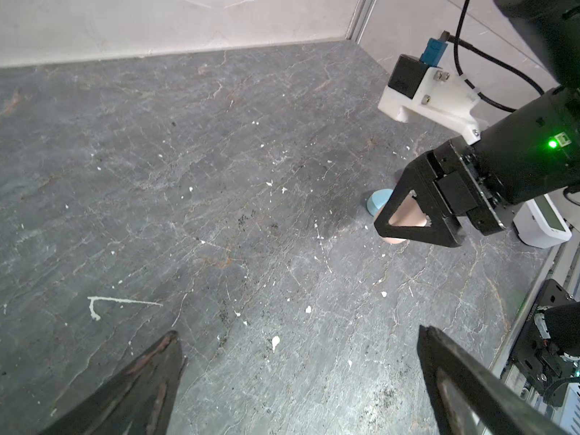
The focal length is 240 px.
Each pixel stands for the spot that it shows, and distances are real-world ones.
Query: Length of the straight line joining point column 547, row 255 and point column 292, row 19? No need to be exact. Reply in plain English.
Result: Point column 547, row 255 and point column 292, row 19 sit about 75 centimetres from each other.
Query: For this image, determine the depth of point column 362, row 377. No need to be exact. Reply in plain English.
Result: Along the camera's viewing axis, point column 362, row 377 is 28 centimetres out.
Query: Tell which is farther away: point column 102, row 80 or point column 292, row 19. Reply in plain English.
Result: Between point column 102, row 80 and point column 292, row 19, the more distant from the lens is point column 292, row 19.
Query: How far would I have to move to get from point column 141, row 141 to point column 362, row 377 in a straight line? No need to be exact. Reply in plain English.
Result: The distance separating point column 141, row 141 and point column 362, row 377 is roughly 42 centimetres.
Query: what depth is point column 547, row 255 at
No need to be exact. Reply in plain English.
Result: From the viewpoint of this photo, point column 547, row 255 is 45 centimetres away.
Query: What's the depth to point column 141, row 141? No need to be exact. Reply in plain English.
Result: From where the picture was taken, point column 141, row 141 is about 37 centimetres away.
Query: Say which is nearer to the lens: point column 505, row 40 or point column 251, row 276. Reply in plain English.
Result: Between point column 251, row 276 and point column 505, row 40, the nearer to the camera turns out to be point column 251, row 276.
